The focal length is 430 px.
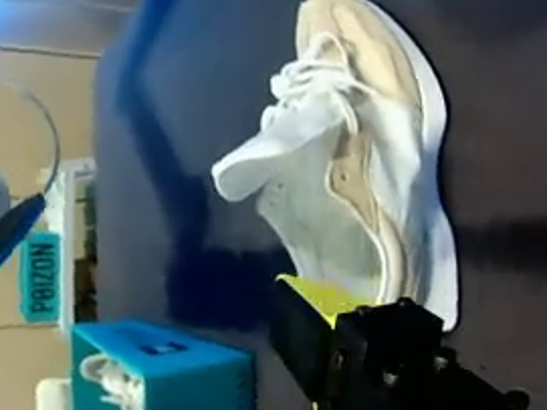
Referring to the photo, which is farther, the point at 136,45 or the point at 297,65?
the point at 136,45

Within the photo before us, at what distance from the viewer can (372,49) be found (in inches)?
11.39

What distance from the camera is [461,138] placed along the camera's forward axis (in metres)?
0.298

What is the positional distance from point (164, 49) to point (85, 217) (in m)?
1.519

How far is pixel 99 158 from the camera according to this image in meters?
1.004

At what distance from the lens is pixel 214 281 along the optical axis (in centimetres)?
57.0

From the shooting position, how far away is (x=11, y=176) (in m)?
1.932

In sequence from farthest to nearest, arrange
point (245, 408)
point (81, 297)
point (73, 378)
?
point (81, 297) > point (73, 378) > point (245, 408)

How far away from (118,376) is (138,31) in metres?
0.662

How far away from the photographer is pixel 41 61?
1936 millimetres

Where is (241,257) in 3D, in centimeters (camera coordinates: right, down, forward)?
(-3.8, 6.4, 52.4)

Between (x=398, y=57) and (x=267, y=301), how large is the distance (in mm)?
300

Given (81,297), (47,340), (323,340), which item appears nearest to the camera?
(323,340)

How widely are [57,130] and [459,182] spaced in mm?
2190

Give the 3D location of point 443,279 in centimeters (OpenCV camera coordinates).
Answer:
(12.5, 5.6, 28.8)

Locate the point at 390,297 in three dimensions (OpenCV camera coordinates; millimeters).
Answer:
(75, 58, 255)

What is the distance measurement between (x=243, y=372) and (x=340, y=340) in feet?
1.432

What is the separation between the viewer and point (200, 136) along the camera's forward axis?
60.0 centimetres

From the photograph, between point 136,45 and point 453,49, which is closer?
point 453,49

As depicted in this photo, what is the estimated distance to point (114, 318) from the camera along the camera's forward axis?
0.906 metres

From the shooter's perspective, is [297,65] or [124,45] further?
[124,45]

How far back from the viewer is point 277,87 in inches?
12.16

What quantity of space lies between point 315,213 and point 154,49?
0.563 m
